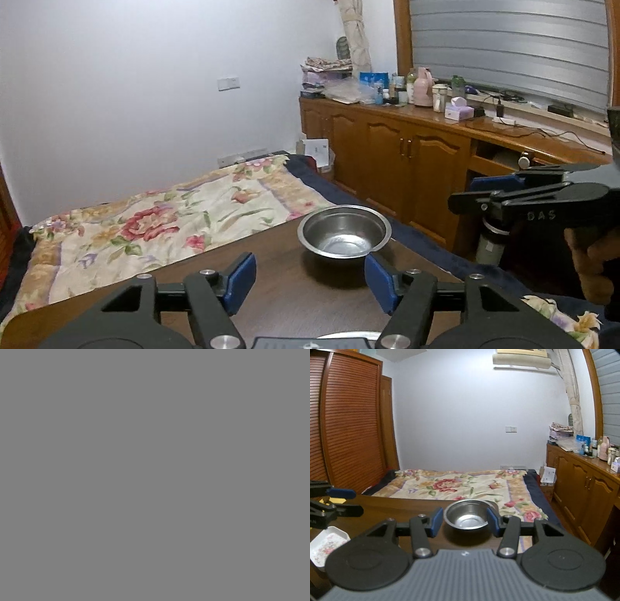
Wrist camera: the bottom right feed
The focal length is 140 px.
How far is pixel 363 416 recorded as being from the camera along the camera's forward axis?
1.001 metres

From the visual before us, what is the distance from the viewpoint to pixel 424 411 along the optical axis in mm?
2094

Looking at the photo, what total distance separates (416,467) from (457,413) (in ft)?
3.825

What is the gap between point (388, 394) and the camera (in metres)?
1.922

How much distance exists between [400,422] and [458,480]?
168.6 centimetres

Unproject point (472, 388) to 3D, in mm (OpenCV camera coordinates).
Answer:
(98, -1328, 1868)

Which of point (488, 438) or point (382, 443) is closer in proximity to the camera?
point (382, 443)

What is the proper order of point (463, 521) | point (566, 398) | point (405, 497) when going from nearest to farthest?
point (463, 521)
point (405, 497)
point (566, 398)

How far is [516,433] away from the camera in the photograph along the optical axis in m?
2.012

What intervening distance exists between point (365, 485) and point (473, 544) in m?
1.264

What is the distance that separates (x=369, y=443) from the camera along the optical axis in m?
1.146

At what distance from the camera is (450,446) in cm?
223.3

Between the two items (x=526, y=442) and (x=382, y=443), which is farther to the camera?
(x=526, y=442)

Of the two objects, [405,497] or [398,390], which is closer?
[405,497]

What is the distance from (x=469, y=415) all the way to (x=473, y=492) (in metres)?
1.373

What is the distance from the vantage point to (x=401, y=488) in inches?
48.93

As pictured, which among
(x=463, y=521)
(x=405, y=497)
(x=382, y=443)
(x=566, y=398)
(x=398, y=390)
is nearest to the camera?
(x=463, y=521)

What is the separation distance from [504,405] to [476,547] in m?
2.083

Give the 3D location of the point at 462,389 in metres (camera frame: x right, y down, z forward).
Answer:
(-0.057, -1.318, 1.894)

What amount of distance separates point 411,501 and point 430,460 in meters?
1.937

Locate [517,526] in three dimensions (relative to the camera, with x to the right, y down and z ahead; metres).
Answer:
(0.031, 0.030, 0.078)

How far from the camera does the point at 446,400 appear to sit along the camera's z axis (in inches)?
78.18

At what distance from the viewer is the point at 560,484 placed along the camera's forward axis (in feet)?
5.026
